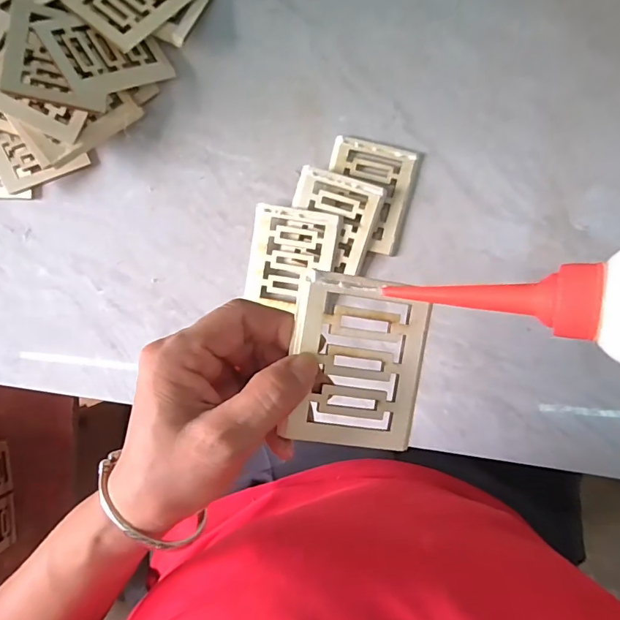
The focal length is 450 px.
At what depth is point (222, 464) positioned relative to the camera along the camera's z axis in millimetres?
180

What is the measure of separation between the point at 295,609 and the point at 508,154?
0.345 meters

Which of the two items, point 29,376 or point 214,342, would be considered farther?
point 29,376

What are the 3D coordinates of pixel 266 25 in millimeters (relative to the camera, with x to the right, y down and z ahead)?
(-36, -222, 370)

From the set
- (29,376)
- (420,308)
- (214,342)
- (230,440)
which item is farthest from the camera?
(29,376)

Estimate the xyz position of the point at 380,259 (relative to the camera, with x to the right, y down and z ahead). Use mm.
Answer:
(54, -39, 366)

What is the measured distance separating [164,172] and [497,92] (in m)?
0.266

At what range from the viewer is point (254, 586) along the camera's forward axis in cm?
19.8

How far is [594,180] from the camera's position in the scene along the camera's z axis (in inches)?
14.57

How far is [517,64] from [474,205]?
10.8 centimetres

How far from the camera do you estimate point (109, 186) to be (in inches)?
14.42

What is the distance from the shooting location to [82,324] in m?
0.364

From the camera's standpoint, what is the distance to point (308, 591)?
19.6 centimetres

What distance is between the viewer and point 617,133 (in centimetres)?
36.9

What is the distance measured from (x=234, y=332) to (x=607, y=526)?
117.9cm

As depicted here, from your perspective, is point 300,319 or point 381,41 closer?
point 300,319

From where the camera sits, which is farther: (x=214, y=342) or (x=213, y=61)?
(x=213, y=61)

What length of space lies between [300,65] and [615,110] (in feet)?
0.791

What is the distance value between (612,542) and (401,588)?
110.3cm

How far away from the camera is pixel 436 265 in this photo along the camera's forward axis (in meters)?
0.365

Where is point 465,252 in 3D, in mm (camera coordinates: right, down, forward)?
(119, -43, 367)

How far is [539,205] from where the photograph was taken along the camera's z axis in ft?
1.219

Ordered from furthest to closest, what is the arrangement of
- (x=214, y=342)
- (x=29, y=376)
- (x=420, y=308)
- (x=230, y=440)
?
(x=29, y=376), (x=420, y=308), (x=214, y=342), (x=230, y=440)
